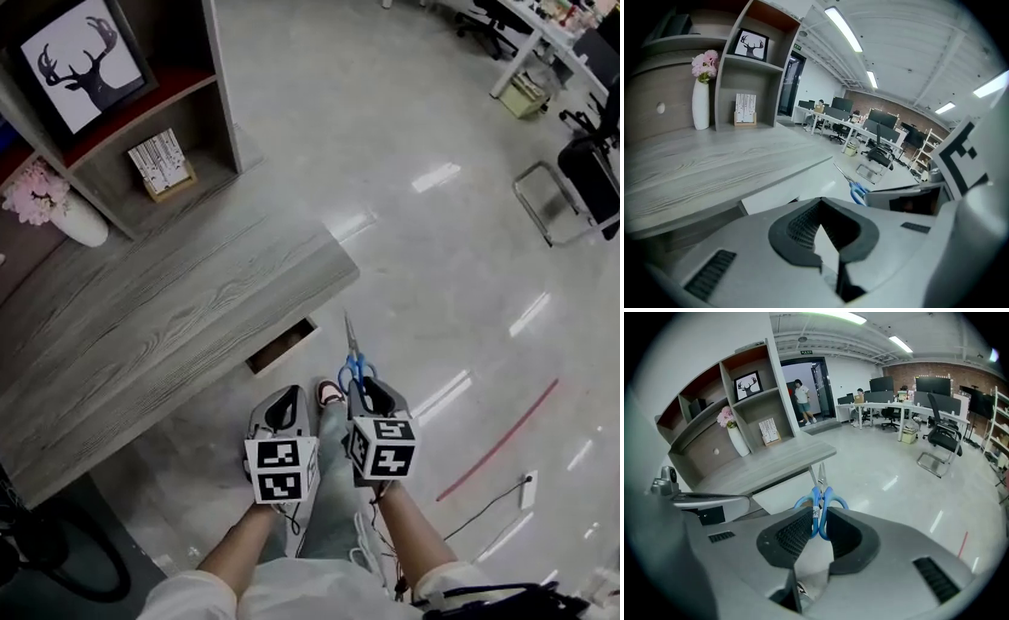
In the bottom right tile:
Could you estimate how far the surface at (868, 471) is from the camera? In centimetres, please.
Close to 110.3 centimetres.

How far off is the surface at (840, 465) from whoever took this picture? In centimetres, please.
135.8 centimetres, roughly.

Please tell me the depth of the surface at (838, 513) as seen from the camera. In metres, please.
It's 0.087 metres away.

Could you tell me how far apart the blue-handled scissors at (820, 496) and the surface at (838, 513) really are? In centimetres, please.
~5.1 centimetres

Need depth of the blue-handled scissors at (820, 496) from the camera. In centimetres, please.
13.5 centimetres or so.

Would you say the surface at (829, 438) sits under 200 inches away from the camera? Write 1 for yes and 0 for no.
1

